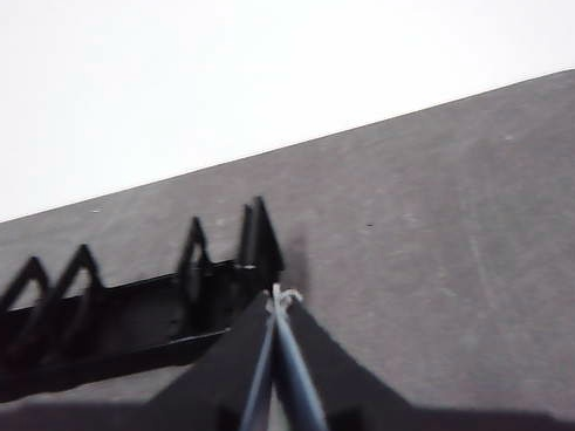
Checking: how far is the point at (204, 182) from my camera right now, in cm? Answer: 76.7
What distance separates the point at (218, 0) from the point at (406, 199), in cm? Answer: 36.9
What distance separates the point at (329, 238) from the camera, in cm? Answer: 54.4
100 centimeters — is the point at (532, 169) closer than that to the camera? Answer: yes
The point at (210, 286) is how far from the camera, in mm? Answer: 502
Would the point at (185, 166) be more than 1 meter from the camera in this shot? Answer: no
